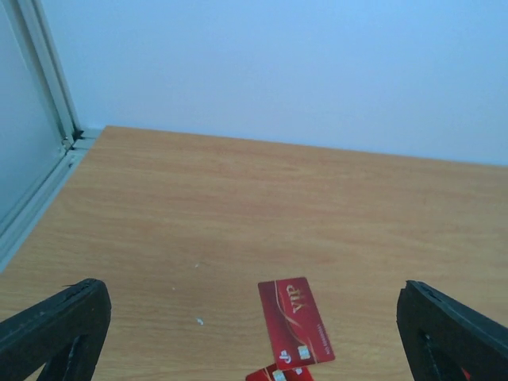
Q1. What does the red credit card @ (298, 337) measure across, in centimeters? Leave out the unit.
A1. 5

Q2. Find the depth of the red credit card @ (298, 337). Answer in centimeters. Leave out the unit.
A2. 28

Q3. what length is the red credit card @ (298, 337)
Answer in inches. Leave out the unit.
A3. 3

